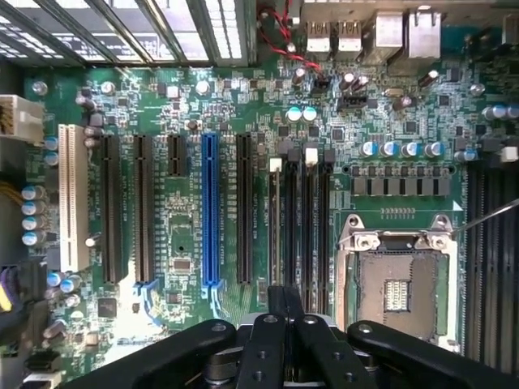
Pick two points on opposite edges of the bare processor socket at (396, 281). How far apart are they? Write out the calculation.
Actual size ~ 7.7 cm
Opposite edges: (336, 281), (456, 282)
Size in the image = sqrt((456 - 336)**2 + (282 - 281)**2) = 120 px
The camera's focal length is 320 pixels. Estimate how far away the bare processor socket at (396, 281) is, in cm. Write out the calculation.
Depth = focal length * actual size / size in the image = 320 * 7.7 / 120 = 20.5 cm
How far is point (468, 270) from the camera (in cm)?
20.1
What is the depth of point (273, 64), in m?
0.196
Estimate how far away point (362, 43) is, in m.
0.185
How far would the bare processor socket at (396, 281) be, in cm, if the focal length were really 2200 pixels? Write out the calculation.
Depth = focal length * actual size / size in the image = 2200 * 7.7 / 120 = 141.2 cm
